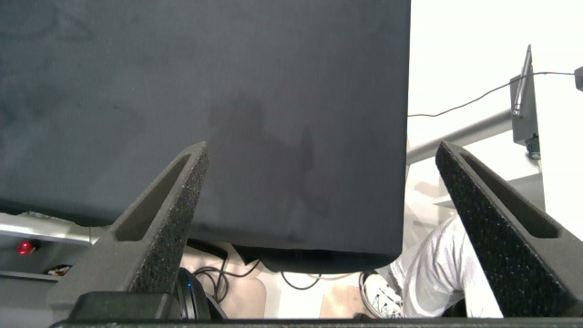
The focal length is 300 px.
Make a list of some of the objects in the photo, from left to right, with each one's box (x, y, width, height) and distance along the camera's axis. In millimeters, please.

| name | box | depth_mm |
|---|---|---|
| red ball | [17, 241, 19, 14] | 662 |
| white sneaker | [359, 272, 44, 47] | 1036 |
| grey metal bracket | [510, 45, 30, 114] | 628 |

